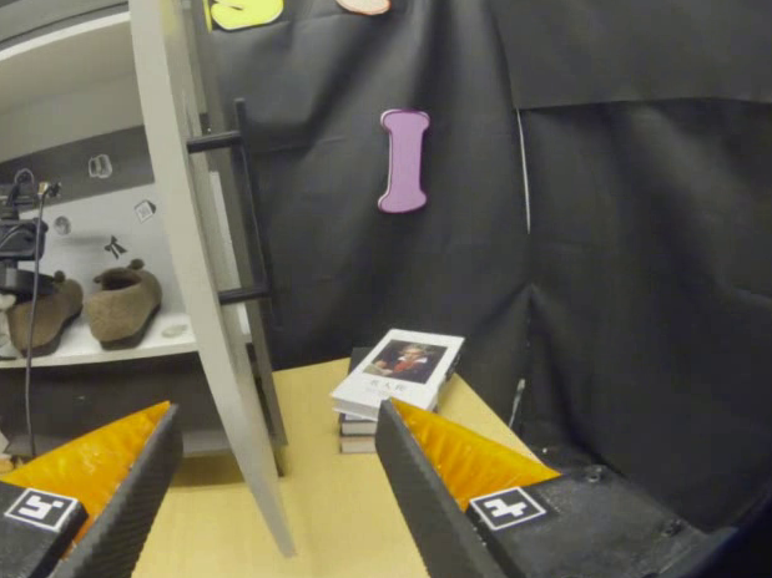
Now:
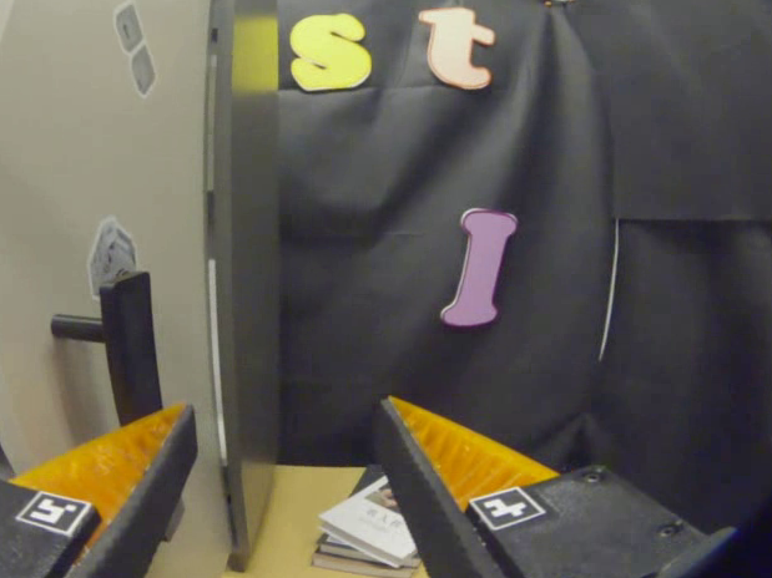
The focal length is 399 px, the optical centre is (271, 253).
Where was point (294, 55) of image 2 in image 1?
[213, 1]
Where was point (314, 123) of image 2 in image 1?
[239, 56]
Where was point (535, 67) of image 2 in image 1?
out of view
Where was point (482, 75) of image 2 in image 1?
[382, 2]
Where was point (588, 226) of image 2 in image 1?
[494, 119]
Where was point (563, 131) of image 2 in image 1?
[460, 42]
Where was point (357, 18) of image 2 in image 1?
out of view
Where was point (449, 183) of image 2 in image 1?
[365, 94]
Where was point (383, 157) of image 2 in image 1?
[303, 78]
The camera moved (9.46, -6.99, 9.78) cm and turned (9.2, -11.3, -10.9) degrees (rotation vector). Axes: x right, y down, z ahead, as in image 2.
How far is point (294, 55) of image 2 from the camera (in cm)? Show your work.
Same point in image 1: (213, 1)
Lens distortion: too large to triangulate
Estimated depth ~ 86.8 cm
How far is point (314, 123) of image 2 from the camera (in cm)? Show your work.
Same point in image 1: (239, 56)
Lens distortion: too large to triangulate
Estimated depth ~ 88.2 cm
